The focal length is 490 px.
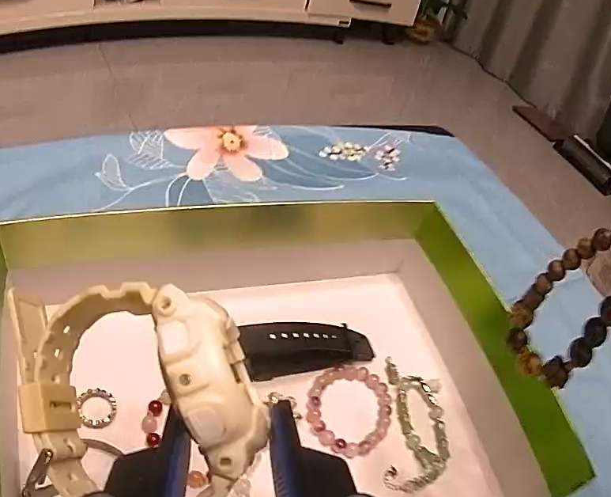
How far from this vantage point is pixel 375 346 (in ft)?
1.042

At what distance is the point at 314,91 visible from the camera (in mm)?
1646

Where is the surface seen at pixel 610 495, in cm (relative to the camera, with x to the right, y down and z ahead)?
(24.1, 17.4, 27.9)

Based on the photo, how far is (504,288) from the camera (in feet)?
1.330

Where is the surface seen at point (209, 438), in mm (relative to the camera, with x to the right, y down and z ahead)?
(-20, 40, 96)

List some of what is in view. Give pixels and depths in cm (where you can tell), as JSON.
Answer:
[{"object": "green-walled box", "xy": [480, 309], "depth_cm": 28.9}, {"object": "black strap", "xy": [307, 343], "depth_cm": 27.4}, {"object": "pink bead bracelet", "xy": [350, 410]}, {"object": "dark wooden bead bracelet", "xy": [560, 312]}, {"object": "green chain", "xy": [422, 430]}, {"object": "cream watch", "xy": [204, 374], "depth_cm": 9.8}]

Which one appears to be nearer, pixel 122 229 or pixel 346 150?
pixel 122 229

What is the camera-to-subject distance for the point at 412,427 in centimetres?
27.8

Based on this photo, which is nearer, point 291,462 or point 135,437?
point 291,462

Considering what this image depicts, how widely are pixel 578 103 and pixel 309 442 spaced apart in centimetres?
239.3

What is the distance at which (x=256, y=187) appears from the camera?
40.6 centimetres

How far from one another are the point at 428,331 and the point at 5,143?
3.841 feet

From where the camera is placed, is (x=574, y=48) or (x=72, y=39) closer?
(x=72, y=39)

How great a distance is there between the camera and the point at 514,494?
0.824ft

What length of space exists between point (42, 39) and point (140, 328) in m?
1.626

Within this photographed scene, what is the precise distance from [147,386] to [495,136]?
6.162ft

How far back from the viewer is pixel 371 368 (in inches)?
11.96

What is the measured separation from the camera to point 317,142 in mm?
488
